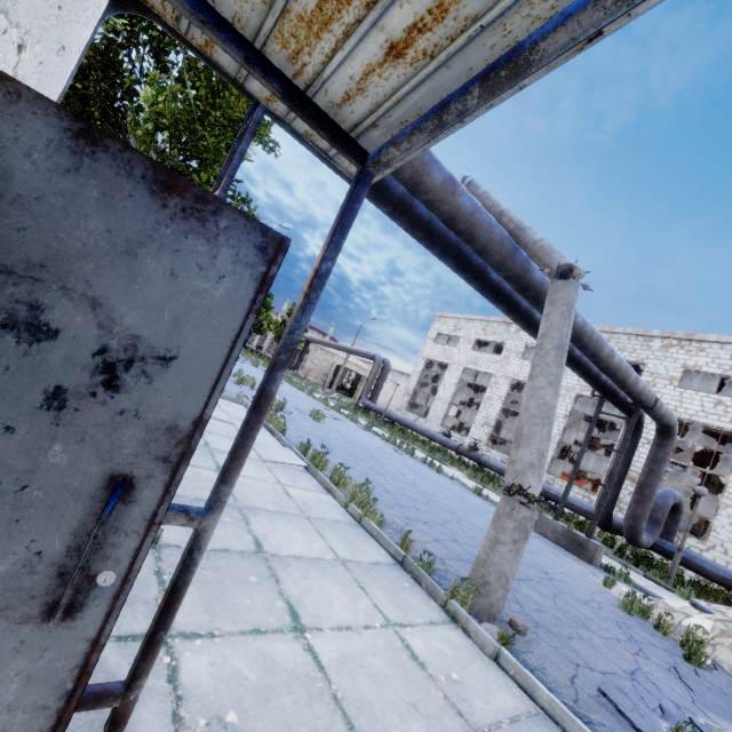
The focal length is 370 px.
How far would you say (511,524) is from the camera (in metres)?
4.38

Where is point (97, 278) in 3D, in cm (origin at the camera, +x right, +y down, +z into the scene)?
(-74, -24, 101)

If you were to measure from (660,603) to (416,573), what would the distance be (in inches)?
265

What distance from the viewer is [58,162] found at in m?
0.95

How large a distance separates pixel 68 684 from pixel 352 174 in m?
2.38

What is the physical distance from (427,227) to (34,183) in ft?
20.0

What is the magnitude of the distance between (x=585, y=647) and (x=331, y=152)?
250 inches

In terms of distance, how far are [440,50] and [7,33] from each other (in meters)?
1.93

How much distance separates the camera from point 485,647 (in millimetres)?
3650

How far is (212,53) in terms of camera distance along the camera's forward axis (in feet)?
5.24

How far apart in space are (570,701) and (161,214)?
5.03 meters

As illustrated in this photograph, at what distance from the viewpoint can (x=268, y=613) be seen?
9.50 feet

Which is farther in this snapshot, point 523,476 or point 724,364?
point 724,364

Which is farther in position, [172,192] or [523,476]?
[523,476]

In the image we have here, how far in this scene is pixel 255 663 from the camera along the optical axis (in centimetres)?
239

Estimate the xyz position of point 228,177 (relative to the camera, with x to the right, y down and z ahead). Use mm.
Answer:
(-1467, -2002, 3895)

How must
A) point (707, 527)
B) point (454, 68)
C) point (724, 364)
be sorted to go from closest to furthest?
point (454, 68), point (724, 364), point (707, 527)

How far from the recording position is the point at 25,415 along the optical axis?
98 cm

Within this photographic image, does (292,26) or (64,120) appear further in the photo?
(292,26)

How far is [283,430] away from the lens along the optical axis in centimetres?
920

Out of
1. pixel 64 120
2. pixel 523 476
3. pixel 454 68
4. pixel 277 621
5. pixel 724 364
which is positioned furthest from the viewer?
pixel 724 364

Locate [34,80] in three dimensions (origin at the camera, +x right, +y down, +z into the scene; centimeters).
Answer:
(-187, -161, 206)

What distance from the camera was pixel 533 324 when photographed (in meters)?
8.59
